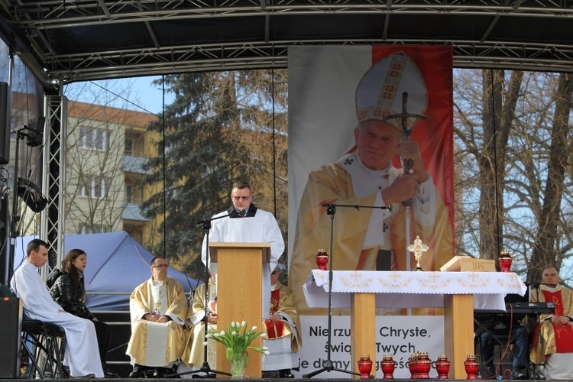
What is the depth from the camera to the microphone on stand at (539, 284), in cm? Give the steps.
Opposite edges: (526, 285), (557, 285)
Real size across the view ≈ 34.5 cm
Size in the image = 557 − 526 = 31 px
Focal length ≈ 860 px
Depth = focal length × real size / size in the image = 860 × 34.5 / 31 = 957.1 cm
